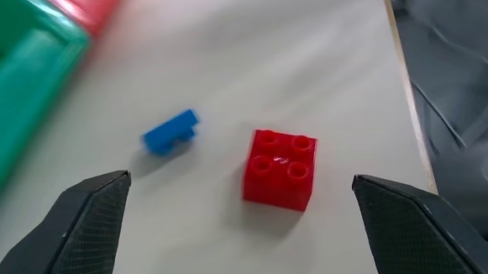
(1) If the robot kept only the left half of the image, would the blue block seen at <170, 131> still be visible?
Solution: yes
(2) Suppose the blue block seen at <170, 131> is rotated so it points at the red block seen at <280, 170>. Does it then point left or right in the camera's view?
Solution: right
